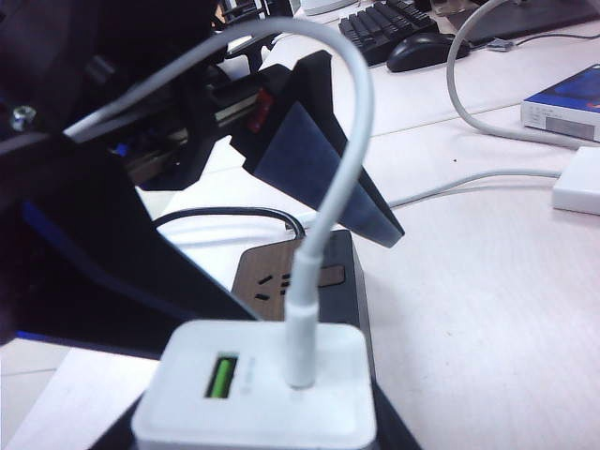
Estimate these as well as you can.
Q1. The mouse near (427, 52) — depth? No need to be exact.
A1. 23 inches.

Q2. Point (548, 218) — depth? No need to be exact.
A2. 10 inches.

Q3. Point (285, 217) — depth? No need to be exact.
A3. 13 inches.

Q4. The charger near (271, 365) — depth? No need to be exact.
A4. 3 inches.

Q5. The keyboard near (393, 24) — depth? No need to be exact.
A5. 28 inches.

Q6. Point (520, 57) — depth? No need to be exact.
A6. 21 inches.

